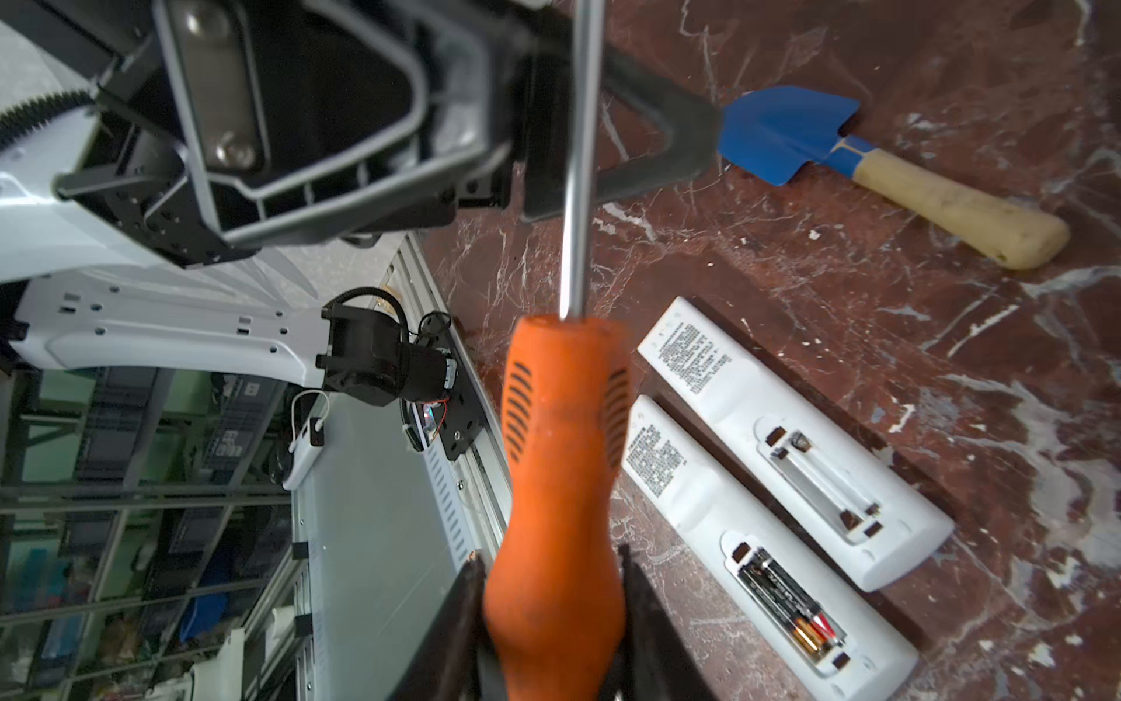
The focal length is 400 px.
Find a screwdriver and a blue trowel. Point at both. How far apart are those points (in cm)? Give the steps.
Screwdriver: at (562, 363), depth ≈ 5.9 cm
Blue trowel: at (784, 122), depth ≈ 26.7 cm
Gap across the image ≈ 21.7 cm
Depth gap = 26.7 - 5.9 = 20.8 cm
Distance = √(gap across the image² + depth gap²) = √(21.7² + 20.8²) = 30.1 cm
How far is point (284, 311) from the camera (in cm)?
37.3
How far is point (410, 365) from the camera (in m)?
0.447
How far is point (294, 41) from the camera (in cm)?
8.1
